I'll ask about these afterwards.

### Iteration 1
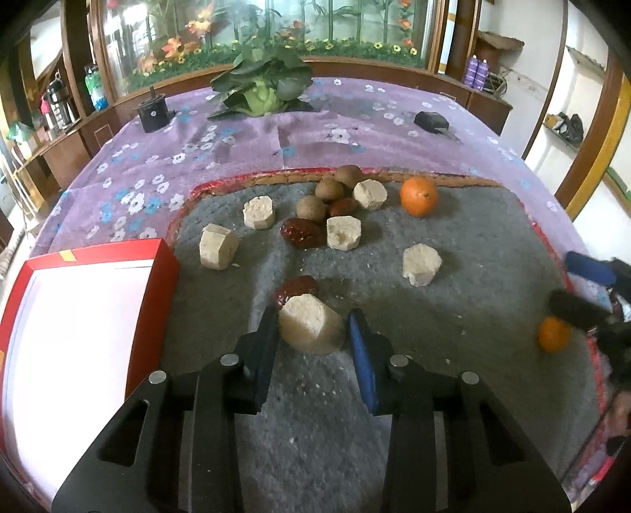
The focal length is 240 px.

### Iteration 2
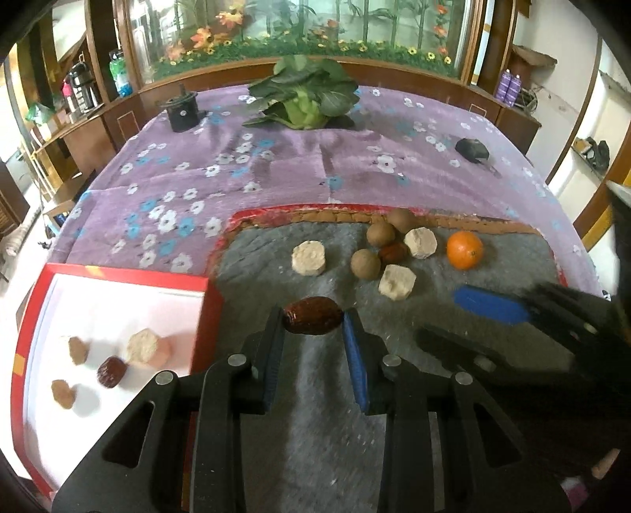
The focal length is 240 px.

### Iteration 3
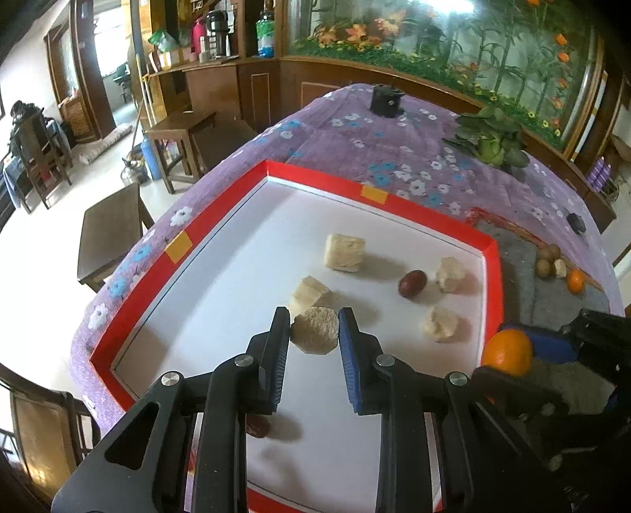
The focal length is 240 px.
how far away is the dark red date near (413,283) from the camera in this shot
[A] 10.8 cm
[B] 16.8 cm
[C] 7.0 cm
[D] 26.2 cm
[B]
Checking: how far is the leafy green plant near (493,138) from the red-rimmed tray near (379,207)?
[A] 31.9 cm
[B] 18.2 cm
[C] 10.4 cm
[A]
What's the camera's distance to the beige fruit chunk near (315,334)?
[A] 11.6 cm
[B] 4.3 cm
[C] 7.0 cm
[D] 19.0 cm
[A]
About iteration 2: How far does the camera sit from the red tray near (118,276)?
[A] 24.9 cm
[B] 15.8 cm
[B]
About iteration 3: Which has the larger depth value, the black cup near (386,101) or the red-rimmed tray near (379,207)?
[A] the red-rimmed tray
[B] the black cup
[B]
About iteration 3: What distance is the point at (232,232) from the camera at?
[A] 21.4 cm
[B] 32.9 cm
[A]
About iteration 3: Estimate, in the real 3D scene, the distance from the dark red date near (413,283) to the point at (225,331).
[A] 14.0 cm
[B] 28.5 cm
[A]
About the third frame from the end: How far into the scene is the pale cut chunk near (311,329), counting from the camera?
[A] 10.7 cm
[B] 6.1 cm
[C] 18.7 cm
[A]
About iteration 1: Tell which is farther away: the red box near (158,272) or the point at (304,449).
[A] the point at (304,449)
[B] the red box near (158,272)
[B]
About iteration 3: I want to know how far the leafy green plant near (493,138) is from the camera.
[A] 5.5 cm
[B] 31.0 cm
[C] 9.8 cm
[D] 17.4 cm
[B]
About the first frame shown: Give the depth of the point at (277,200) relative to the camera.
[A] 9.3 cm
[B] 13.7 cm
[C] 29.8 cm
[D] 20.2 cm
[D]
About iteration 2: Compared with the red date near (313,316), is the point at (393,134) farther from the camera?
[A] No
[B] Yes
[B]
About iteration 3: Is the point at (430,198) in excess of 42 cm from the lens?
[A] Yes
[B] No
[B]
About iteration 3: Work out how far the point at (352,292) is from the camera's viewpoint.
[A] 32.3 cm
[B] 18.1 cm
[B]
